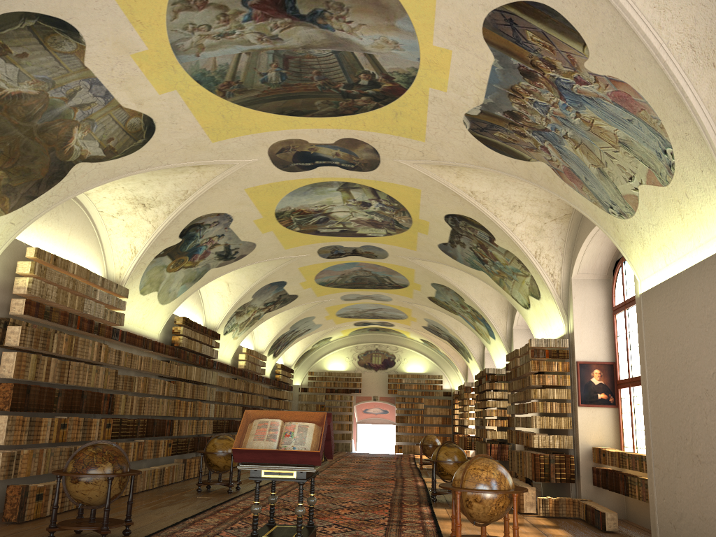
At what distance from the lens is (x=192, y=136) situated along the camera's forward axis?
11968 mm

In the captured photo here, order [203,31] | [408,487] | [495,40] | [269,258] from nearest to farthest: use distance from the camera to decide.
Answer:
[495,40], [203,31], [408,487], [269,258]

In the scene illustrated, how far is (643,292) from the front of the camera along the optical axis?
32.1 feet

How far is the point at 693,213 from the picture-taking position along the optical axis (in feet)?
25.8

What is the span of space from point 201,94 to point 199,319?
12.9 m

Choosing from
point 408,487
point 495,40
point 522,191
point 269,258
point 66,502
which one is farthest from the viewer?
point 269,258

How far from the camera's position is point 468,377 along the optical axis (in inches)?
1465

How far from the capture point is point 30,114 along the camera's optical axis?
9.49 m

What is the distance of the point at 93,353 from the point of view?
44.3 feet

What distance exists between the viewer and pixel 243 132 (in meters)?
12.3

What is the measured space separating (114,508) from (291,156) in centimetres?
811

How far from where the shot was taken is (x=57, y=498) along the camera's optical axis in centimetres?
908

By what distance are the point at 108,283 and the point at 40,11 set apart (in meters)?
7.21

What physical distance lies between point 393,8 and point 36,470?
10.1m

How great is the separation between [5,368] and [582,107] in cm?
1033

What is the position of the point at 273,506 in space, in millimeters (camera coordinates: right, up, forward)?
(-1357, -3605, 9902)

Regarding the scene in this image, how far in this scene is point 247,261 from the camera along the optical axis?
19.9 meters

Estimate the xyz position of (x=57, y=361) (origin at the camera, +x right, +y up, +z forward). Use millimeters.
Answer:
(-5862, -1580, 12101)

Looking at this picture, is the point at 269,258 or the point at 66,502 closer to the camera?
the point at 66,502

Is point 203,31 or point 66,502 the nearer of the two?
point 203,31

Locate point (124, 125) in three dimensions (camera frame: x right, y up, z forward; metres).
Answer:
(-4.08, 2.72, 10.86)

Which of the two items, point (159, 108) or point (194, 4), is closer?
point (194, 4)

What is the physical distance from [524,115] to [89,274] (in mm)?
9396
